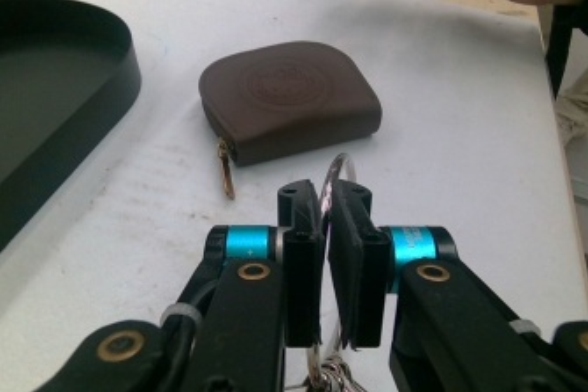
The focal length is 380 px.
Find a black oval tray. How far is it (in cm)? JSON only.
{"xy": [28, 74], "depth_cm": 27.6}
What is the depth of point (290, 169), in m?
0.234
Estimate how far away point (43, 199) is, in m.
0.204
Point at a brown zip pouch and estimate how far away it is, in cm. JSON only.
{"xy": [288, 97], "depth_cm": 23.3}
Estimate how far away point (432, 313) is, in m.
0.063
